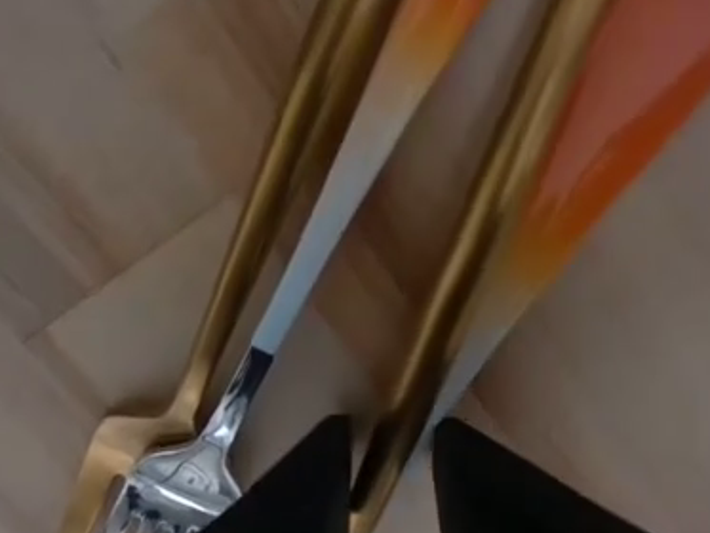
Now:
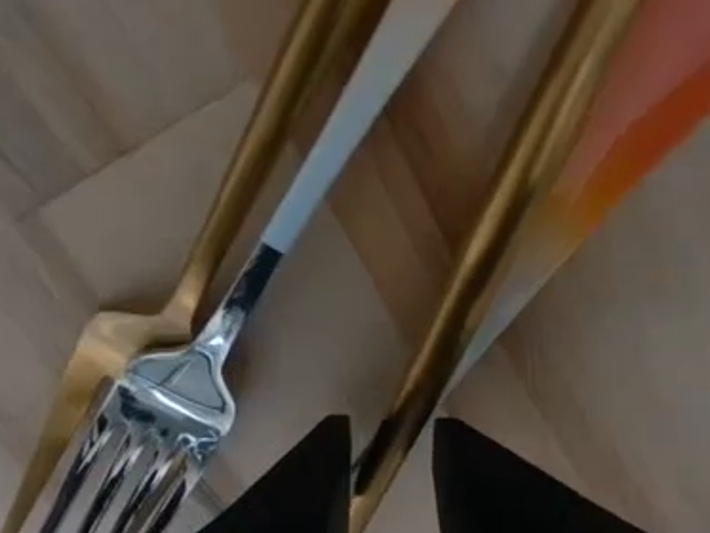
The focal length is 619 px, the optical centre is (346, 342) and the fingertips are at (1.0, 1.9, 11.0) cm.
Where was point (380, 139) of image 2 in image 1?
[352, 237]
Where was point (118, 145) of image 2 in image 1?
[114, 266]
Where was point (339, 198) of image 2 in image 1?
[320, 298]
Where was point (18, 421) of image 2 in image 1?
[34, 520]
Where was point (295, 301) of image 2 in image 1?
[288, 392]
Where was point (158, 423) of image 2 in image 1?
[167, 519]
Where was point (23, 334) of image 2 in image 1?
[37, 441]
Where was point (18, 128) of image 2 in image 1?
[22, 258]
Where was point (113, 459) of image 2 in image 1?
out of view
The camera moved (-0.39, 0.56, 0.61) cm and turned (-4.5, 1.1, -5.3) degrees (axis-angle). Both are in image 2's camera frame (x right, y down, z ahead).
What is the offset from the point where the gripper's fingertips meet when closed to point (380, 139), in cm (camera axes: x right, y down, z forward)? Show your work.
Match in image 1: (352, 237)
Lens distortion: small
Without the rotation = (352, 237) rotated by (4.5, -1.1, 5.3) degrees = (352, 187)
Parallax in y = 187 - 139 = 48 px
Pixels from centre = 187 - 342 = -155 px
Depth = (focal length × move down - pixels from centre × move ahead) / parallax = (619 × 0.56 - (-155) × 0.61) / 48 = (346.64 - (-94.55)) / 48 = 441.19 / 48 = 9.2 cm
Right of the camera = (x - centre x) × depth / focal length = (380 - 346) × 9.2 / 619 = 0.5 cm
Down from the camera = (y - centre y) × depth / focal length = (139 - 342) × 9.2 / 619 = -3.0 cm
Offset = (right, down, depth) - fingertips = (0.5, -3.0, 9.2) - (1.0, 1.9, 11.0) = (-0.5, -4.9, -1.8) cm
Between the fingers? no
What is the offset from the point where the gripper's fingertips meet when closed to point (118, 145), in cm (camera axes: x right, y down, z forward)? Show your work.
Match in image 1: (114, 266)
Lens distortion: small
Without the rotation = (114, 266) rotated by (4.5, -1.1, 5.3) degrees = (107, 193)
Parallax in y = 193 - 145 = 48 px
Pixels from centre = 193 - 342 = -149 px
Depth = (focal length × move down - pixels from centre × move ahead) / parallax = (619 × 0.56 - (-149) × 0.61) / 48 = (346.64 - (-90.89)) / 48 = 437.53 / 48 = 9.1 cm
Right of the camera = (x - centre x) × depth / focal length = (118 - 346) × 9.1 / 619 = -3.4 cm
Down from the camera = (y - centre y) × depth / focal length = (145 - 342) × 9.1 / 619 = -2.9 cm
Offset = (right, down, depth) - fingertips = (-3.4, -2.9, 9.1) - (1.0, 1.9, 11.0) = (-4.4, -4.8, -1.9) cm
Between the fingers? no
